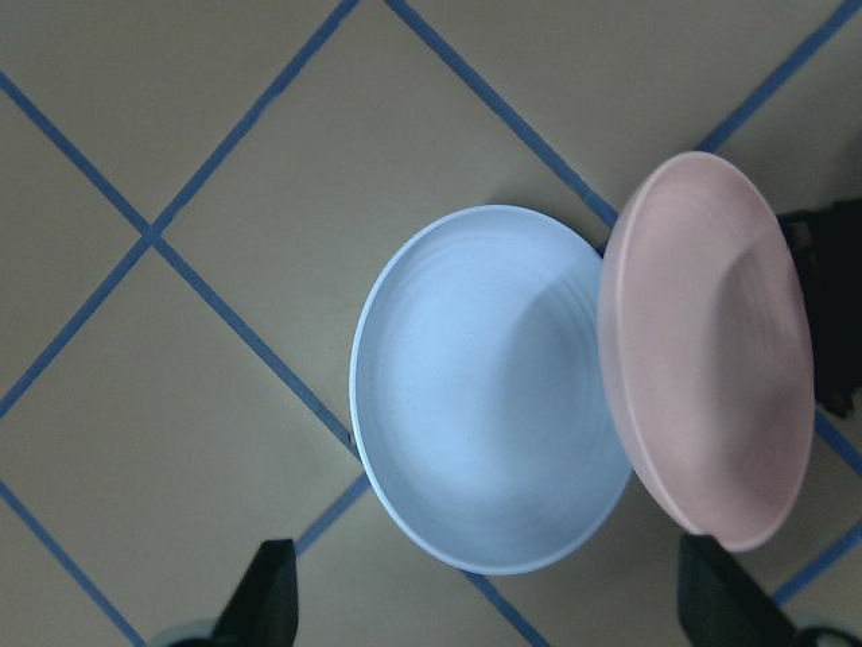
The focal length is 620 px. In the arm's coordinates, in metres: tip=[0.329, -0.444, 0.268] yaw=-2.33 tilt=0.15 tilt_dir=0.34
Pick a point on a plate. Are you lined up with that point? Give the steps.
Plate: at (494, 461)
Spot straight below the gripper: (508, 398)
Error right in the picture ≈ -0.010 m
Error up in the picture ≈ -0.039 m
Picture right, in the arm's axes = (cos(yaw), sin(yaw)) = (cos(-2.33), sin(-2.33)) = (-0.688, -0.725)
Picture up, in the arm's axes = (-sin(yaw), cos(yaw)) = (0.725, -0.688)
Move = error right * picture right + error up * picture up = -0.010 * (-0.688, -0.725) + (-0.039) * (0.725, -0.688) = (-0.021, 0.034) m
Target = tip + move = (0.329, -0.444) + (-0.021, 0.034) = (0.308, -0.410) m
Length of the move = sqrt((-0.021)^2 + 0.034^2) = 0.040 m
Lined up (within 0.02 m)? 0.040 >= 0.02, so no
